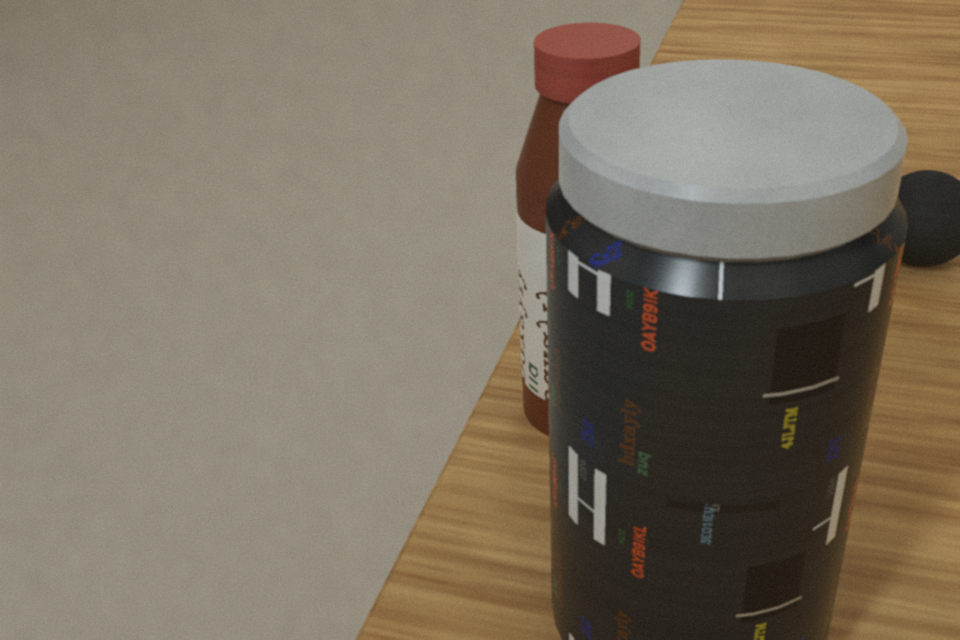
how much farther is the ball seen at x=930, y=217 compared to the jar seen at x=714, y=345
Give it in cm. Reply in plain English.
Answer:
Around 21 cm, I think.
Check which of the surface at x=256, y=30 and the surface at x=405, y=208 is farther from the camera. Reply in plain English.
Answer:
the surface at x=256, y=30
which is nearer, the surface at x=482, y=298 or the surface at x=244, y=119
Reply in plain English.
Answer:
Should be the surface at x=482, y=298.
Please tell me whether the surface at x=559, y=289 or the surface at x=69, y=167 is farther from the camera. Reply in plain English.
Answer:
The surface at x=69, y=167 is the more distant one.
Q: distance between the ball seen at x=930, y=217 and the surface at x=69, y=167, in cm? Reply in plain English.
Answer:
Just about 231 cm.
